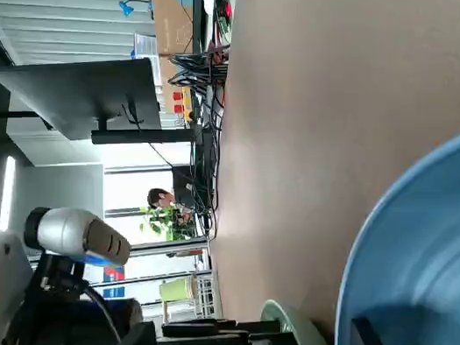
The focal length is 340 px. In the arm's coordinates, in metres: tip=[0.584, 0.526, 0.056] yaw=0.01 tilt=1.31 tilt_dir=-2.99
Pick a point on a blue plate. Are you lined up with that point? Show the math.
Blue plate: at (450, 270)
Where the gripper would land if it went straight down: (377, 307)
Gap right in the picture ≈ 0.046 m
Gap up in the picture ≈ 0.043 m
Picture right, in the arm's axes = (cos(yaw), sin(yaw)) = (cos(0.01), sin(0.01)) = (1.000, 0.010)
Picture up, in the arm's axes = (-sin(yaw), cos(yaw)) = (-0.010, 1.000)
Move = gap right × picture right + gap up × picture up = 0.046 × (1.000, 0.010) + 0.043 × (-0.010, 1.000) = (0.046, 0.043) m
Goal = tip + move = (0.584, 0.526) + (0.046, 0.043) = (0.630, 0.569) m
Length of the move = √(0.046² + 0.043²) = 0.063 m
Lined up (within 0.02 m)? 0.063 ≥ 0.02, so no
